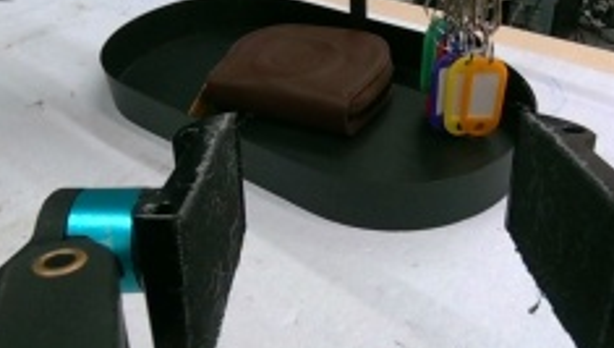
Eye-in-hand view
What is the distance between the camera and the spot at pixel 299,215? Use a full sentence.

The z-distance from the camera to the spot at pixel 299,215 is 28.7 centimeters.

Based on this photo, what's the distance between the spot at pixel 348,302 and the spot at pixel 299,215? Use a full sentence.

Measured point to point, the spot at pixel 348,302 and the spot at pixel 299,215 are 6.0 centimeters apart.

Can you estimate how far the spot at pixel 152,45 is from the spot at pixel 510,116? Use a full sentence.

The actual distance between the spot at pixel 510,116 and the spot at pixel 152,45 is close to 27.1 centimeters.

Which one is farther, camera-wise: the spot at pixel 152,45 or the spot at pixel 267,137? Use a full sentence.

Comparing the spot at pixel 152,45 with the spot at pixel 267,137, the object at greater depth is the spot at pixel 152,45.

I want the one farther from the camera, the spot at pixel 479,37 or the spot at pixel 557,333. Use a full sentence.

Of the two, the spot at pixel 479,37 and the spot at pixel 557,333, the farther is the spot at pixel 479,37.

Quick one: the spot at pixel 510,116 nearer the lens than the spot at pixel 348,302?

no

